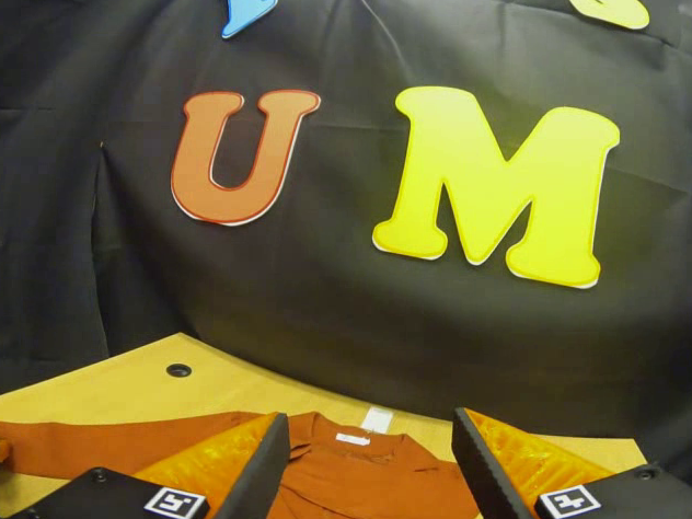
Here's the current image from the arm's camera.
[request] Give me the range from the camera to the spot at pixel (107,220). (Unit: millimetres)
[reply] Close to 759 millimetres.
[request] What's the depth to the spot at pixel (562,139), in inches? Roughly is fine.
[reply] Close to 18 inches.
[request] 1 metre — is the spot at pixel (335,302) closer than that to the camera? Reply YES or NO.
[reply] YES.
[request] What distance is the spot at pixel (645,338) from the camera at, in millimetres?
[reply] Its depth is about 426 millimetres.
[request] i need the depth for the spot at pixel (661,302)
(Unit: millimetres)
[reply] Looks like 411 millimetres.
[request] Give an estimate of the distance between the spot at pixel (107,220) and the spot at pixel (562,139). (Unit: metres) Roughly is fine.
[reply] Estimated: 1.03 metres.
